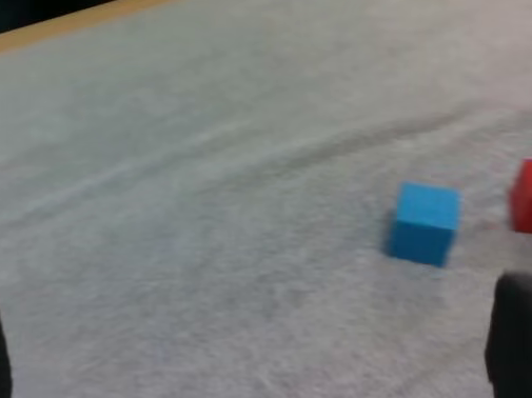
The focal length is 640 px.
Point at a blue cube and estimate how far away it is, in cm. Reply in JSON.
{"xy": [425, 226], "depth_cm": 40.5}
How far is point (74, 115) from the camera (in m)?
0.572
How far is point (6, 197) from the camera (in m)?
0.508
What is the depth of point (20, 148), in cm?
54.8
